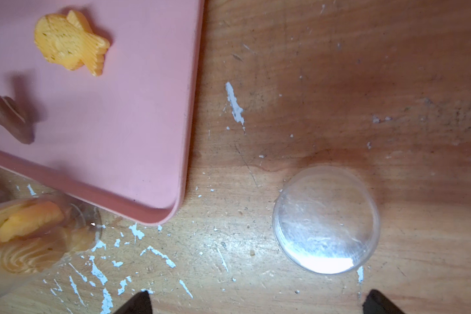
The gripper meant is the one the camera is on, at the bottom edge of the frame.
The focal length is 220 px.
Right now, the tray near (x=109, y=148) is 181 mm from the gripper tips.
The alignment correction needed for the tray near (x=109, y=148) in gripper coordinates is 133 mm to the left and 22 mm up.
